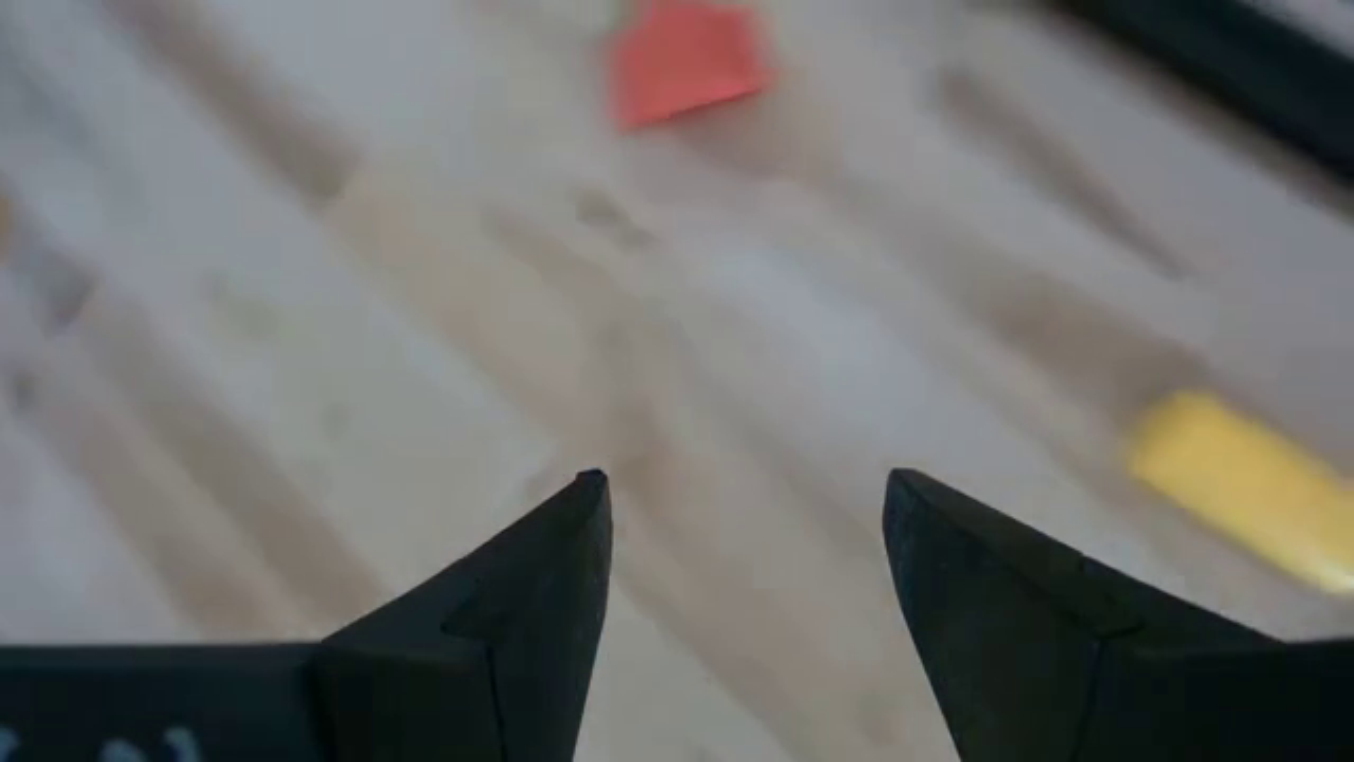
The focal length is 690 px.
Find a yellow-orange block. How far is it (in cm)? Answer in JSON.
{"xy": [1249, 485], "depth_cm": 18.4}
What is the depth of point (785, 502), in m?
0.240
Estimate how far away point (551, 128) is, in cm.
27.1
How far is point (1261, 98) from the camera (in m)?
0.202
